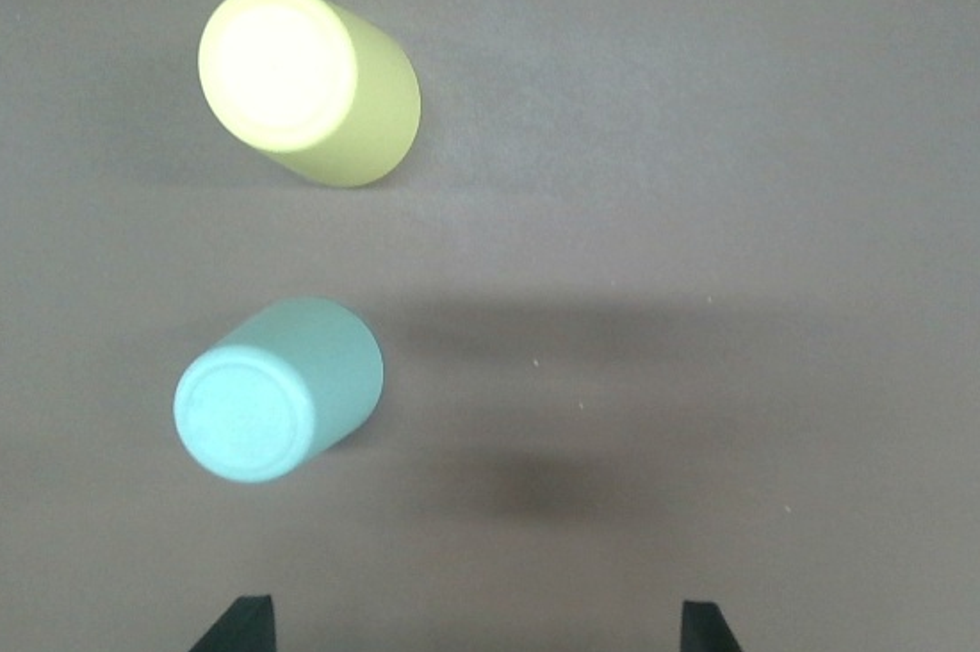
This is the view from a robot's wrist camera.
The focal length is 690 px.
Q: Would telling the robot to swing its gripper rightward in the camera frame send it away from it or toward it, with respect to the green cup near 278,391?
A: away from it
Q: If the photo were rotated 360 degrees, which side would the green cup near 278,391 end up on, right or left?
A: left
